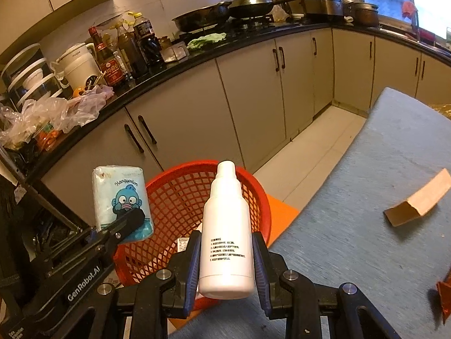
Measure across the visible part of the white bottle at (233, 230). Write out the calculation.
Physical size ≈ 3.0 cm
Opposite edges: (201, 229), (252, 231)
Size in the image = √((252 − 201)² + (231 − 229)²) = 51 px
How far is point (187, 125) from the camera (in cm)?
74.5
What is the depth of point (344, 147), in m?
1.192
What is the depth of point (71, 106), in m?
0.438
